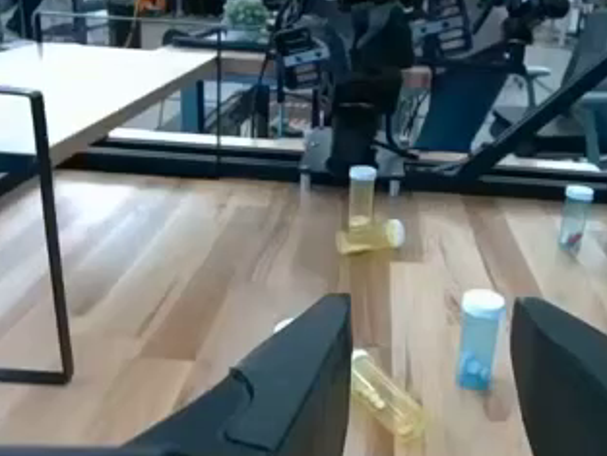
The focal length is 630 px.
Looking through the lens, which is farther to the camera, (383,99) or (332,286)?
(383,99)

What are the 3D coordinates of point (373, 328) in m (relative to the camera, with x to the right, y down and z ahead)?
(0.052, 0.074, 0.460)

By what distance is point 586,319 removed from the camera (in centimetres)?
47.4

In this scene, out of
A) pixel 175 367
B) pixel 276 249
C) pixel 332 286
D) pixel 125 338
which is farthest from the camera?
pixel 276 249

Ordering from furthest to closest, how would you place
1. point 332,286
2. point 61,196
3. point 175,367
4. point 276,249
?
point 61,196 → point 276,249 → point 332,286 → point 175,367

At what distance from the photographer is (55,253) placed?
14.60 inches

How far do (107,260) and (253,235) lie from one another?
13.1 cm

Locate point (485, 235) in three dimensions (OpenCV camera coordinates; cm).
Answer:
(18.6, 0.8, 62.4)

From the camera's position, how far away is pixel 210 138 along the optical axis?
2.788 ft

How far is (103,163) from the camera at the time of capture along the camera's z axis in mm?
777

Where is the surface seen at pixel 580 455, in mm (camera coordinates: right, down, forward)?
(35, 29, 76)

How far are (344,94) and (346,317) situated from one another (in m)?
0.650

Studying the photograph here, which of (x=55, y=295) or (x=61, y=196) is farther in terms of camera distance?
(x=61, y=196)

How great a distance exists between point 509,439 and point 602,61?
0.478 m

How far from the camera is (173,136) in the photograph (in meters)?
0.849

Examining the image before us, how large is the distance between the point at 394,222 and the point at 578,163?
376mm

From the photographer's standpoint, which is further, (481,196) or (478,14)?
(481,196)

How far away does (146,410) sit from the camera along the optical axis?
1.233 ft

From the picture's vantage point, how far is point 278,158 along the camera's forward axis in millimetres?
802

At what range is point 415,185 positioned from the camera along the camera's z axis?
0.744 metres

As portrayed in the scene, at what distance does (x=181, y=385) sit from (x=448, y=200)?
421 mm

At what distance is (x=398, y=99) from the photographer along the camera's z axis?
2.406 feet

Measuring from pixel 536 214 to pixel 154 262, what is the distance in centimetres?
41.2
